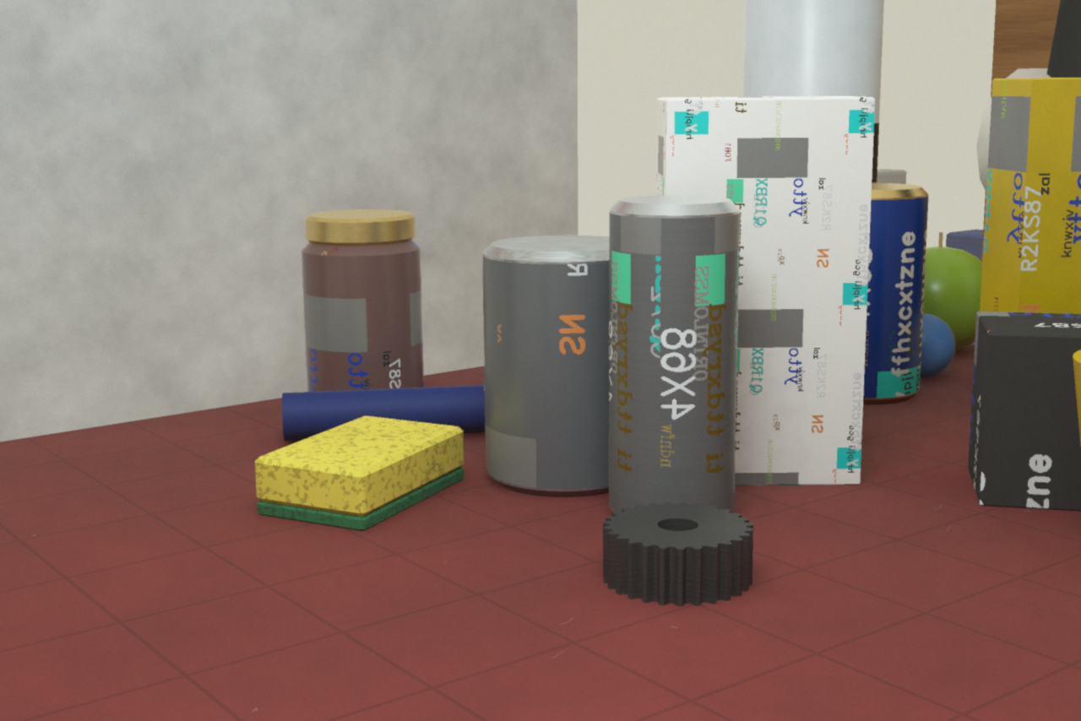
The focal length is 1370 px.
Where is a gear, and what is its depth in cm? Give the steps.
Position in the image: (677, 554)
Opposite edges: (603, 554), (752, 554)
Apparent size = 752 - 603 = 149 px
True size ≈ 5.4 cm
Distance from the camera = focal length × true size / apparent size = 1370 × 5.4 / 149 = 49.7 cm
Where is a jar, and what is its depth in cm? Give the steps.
Position in the image: (362, 300)
Opposite edges: (303, 301), (421, 297)
Apparent size = √((421 - 303)² + (301 - 297)²) = 118 px
True size ≈ 6.6 cm
Distance from the camera = focal length × true size / apparent size = 1370 × 6.6 / 118 = 76.6 cm
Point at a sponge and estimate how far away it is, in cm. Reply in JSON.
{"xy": [359, 472], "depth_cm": 56.2}
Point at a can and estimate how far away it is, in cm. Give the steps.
Position in the image: (673, 350)
Opposite edges: (609, 353), (737, 354)
Apparent size = √((737 - 609)² + (354 - 353)²) = 128 px
True size ≈ 5.2 cm
Distance from the camera = focal length × true size / apparent size = 1370 × 5.2 / 128 = 55.7 cm
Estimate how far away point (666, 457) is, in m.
0.552
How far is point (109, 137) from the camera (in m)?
1.021
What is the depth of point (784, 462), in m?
0.622
